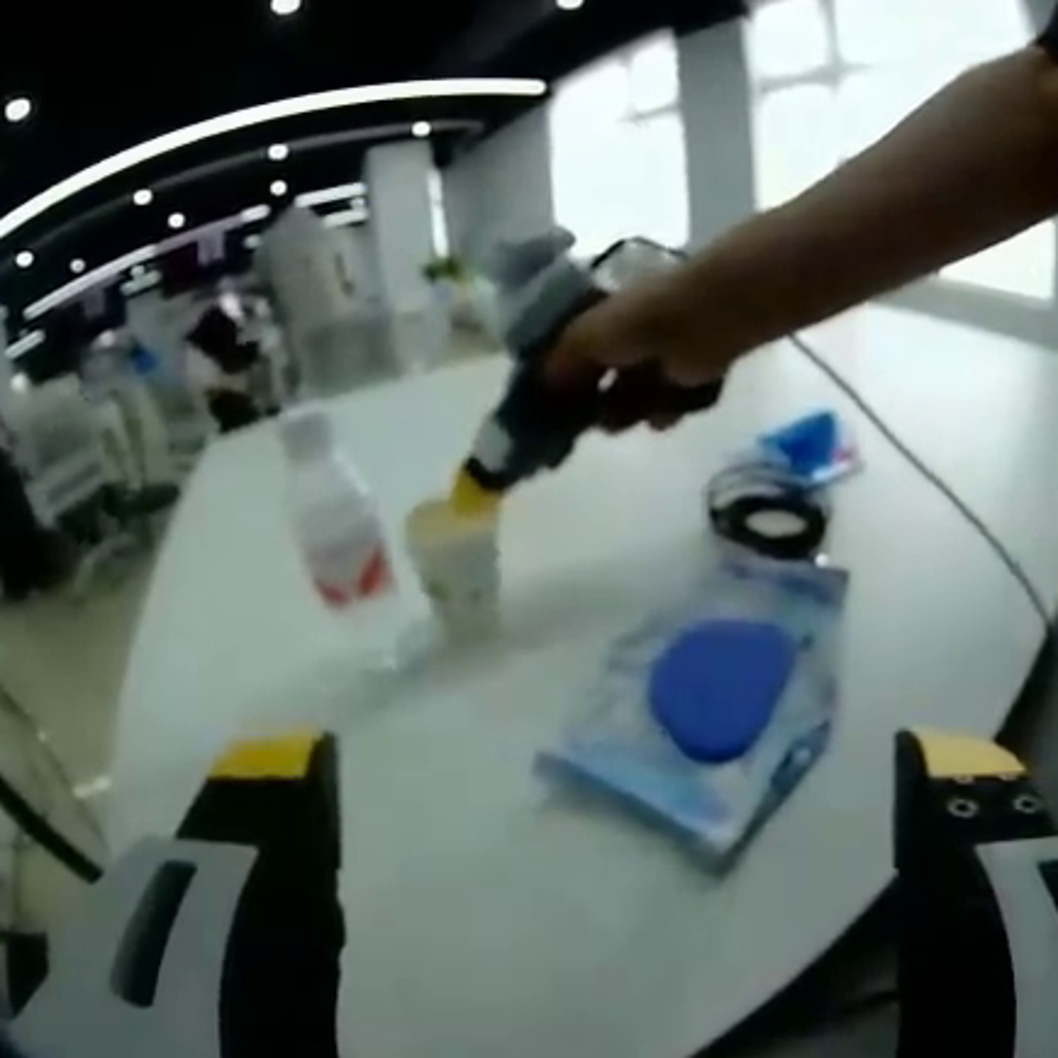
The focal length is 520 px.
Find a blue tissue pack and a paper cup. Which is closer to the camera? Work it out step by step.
Blue tissue pack: pixel (698, 725), depth ~ 25.4 cm
Paper cup: pixel (454, 549), depth ~ 30.2 cm
Compare the depths: 25.4 < 30.2
Closer to the camera: blue tissue pack
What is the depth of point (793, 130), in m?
2.13
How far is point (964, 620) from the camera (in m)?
0.31
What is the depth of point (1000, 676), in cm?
25.9
